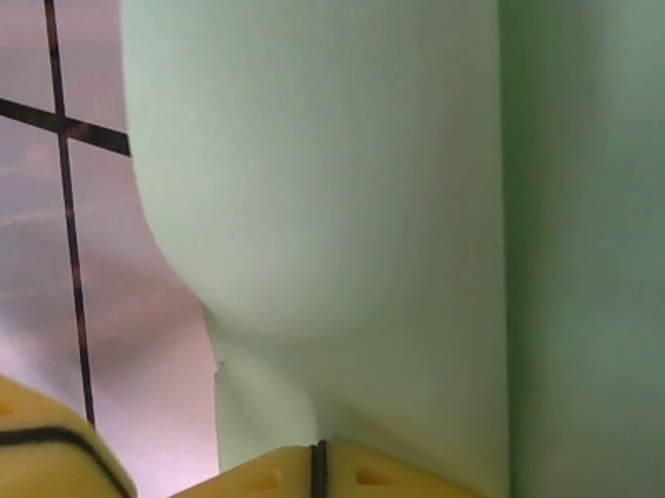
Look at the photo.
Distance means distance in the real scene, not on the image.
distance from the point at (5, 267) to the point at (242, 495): 0.119 meters
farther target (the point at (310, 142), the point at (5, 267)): the point at (5, 267)
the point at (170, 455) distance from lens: 0.130 meters
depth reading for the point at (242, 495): 0.075 meters
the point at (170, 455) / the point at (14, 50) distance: 0.089 meters
